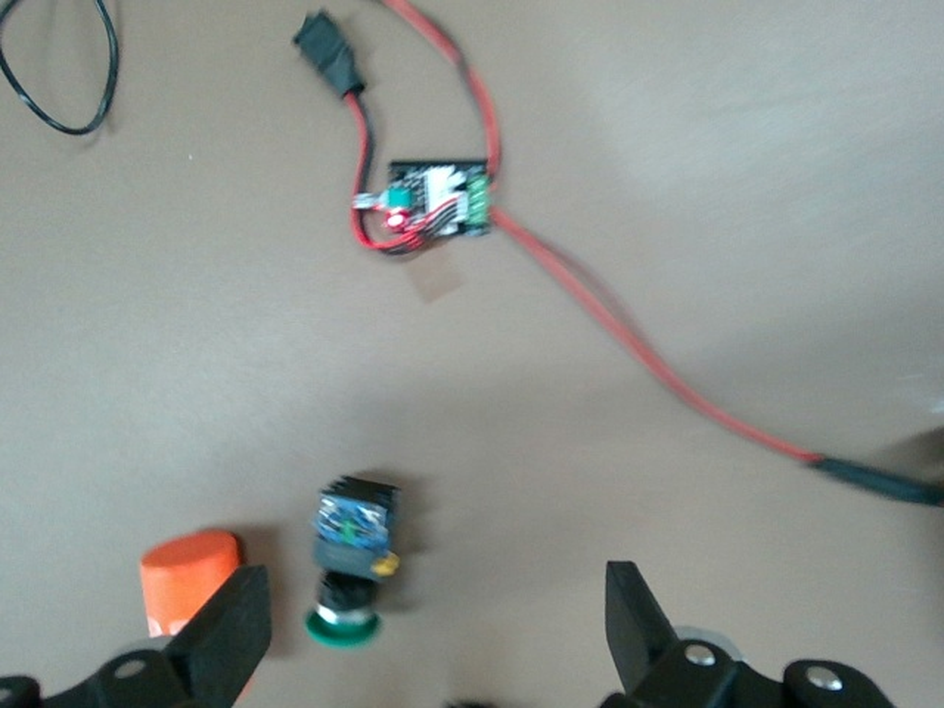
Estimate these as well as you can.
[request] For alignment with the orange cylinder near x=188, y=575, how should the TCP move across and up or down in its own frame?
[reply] Shift 13.4 centimeters left and 5.6 centimeters down.
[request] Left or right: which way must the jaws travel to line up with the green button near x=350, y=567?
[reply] My answer: left.
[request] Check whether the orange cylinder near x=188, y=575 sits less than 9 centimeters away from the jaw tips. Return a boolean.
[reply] false
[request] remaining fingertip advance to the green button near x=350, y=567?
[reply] Looks like 11.1 centimeters.
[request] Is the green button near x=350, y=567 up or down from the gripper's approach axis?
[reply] It's down in the gripper's frame.
